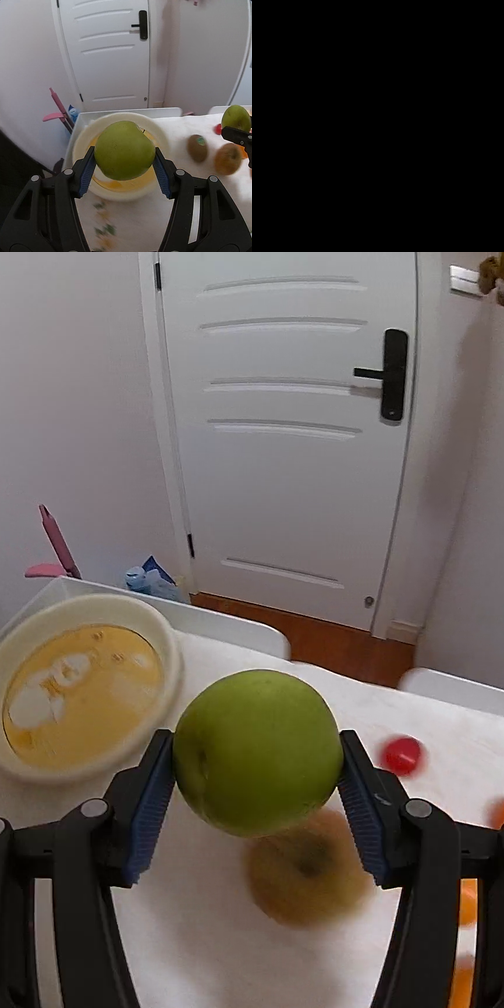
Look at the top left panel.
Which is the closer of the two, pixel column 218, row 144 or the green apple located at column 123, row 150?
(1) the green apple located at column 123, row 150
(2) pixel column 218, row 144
(1) the green apple located at column 123, row 150
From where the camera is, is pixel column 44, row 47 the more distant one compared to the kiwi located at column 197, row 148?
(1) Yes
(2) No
(1) Yes
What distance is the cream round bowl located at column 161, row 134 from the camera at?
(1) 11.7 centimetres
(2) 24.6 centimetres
(2) 24.6 centimetres
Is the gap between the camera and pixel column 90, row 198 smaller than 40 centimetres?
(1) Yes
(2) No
(1) Yes
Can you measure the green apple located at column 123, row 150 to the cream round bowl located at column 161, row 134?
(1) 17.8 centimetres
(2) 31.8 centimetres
(1) 17.8 centimetres
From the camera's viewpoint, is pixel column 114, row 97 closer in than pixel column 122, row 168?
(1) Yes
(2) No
(2) No
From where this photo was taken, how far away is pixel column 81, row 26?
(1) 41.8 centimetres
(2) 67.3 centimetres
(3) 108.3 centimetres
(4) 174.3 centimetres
(2) 67.3 centimetres
